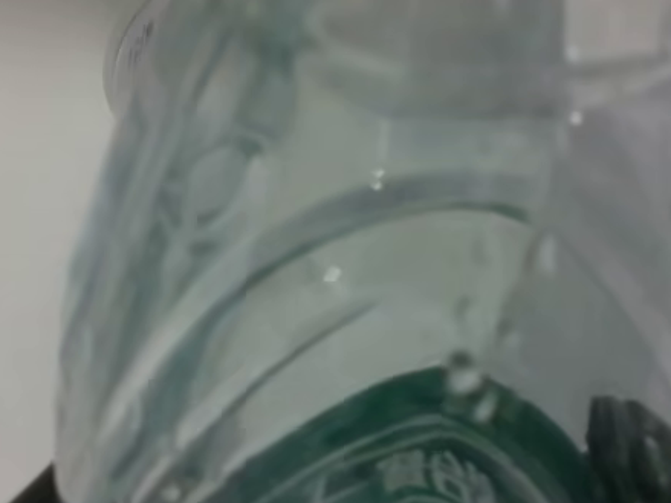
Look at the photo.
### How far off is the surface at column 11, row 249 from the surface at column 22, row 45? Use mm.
~57 mm.

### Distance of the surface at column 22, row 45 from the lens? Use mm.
~188 mm.

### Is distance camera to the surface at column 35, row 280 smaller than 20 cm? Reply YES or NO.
NO.

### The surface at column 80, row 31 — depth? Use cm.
~19.6 cm.

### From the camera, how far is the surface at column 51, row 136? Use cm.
~20.9 cm.

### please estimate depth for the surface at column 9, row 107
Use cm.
~19.6 cm.

